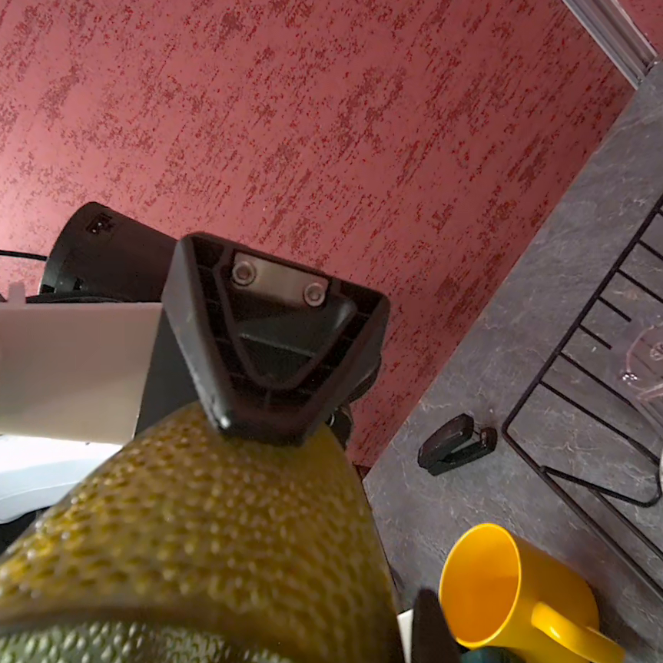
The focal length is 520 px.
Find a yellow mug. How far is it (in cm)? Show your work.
Pixel: (521, 592)
Edge pixels: (512, 650), (561, 563)
Apparent size = sqrt((561 - 512)**2 + (650 - 563)**2) = 100 px
True size ~ 7.0 cm
Distance = focal length * true size / apparent size = 520 * 7.0 / 100 = 36.4 cm
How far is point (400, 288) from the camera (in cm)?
78.9
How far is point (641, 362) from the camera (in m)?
0.339
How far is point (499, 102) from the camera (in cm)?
74.5
